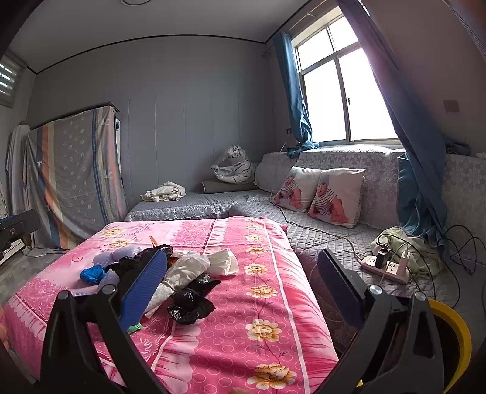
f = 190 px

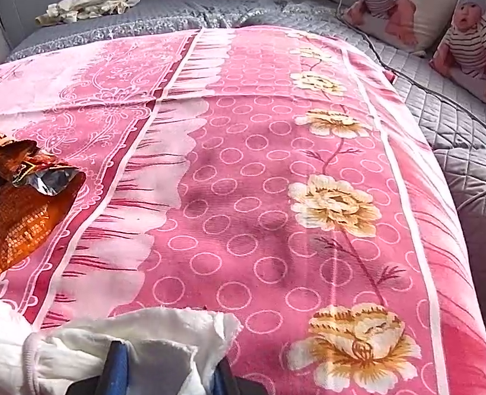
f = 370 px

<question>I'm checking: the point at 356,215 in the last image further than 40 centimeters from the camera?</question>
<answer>no</answer>
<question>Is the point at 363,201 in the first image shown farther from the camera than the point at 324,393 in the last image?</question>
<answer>yes</answer>
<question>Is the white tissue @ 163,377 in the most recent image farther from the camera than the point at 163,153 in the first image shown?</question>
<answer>no</answer>
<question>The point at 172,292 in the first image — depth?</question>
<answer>26.9 centimeters</answer>
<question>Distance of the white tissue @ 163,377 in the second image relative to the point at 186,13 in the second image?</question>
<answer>146.9 centimeters</answer>
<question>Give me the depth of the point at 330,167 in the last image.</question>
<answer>21.7 centimeters</answer>
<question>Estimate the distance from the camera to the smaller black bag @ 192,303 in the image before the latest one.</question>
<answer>26.1 centimeters</answer>
